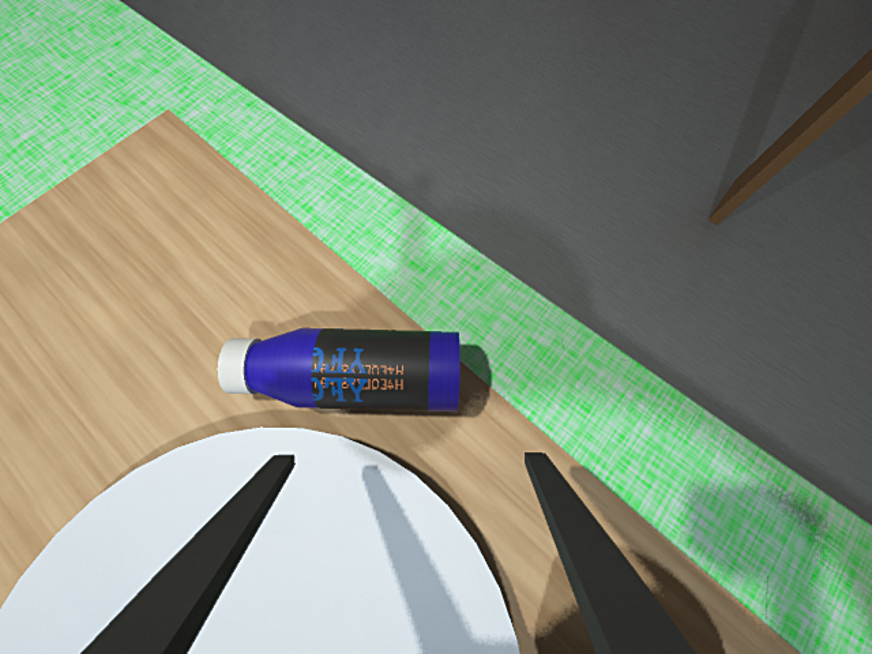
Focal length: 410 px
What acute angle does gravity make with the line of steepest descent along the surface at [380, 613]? Around 89°
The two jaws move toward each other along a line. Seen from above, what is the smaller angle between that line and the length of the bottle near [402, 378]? Around 2°
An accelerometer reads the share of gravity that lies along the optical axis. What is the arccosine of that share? Around 19°
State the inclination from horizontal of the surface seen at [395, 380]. Around 28°
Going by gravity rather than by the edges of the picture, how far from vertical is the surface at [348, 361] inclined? Around 86°
